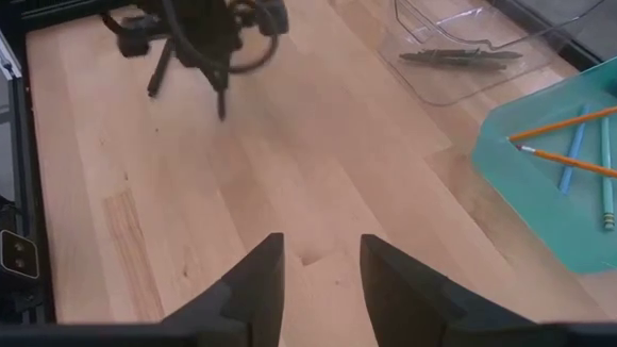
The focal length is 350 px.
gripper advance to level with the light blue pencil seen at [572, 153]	30 cm
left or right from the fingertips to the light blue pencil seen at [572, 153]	right
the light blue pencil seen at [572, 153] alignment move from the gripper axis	right 32 cm; down 5 cm
